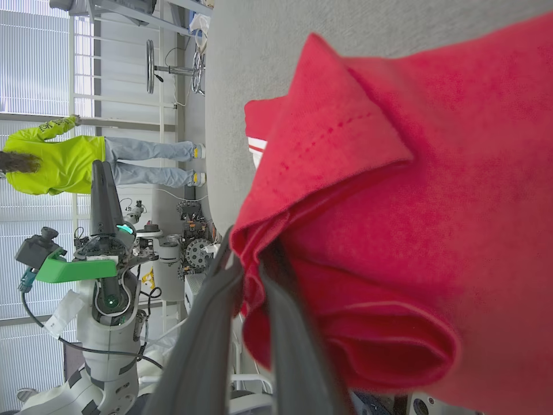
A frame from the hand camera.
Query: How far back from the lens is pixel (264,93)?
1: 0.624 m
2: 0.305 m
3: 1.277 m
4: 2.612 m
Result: 2
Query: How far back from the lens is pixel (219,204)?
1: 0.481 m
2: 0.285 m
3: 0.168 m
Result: 1
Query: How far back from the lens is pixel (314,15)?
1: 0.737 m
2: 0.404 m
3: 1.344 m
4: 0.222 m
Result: 4
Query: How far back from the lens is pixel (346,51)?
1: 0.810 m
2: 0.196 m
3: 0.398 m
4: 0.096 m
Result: 2
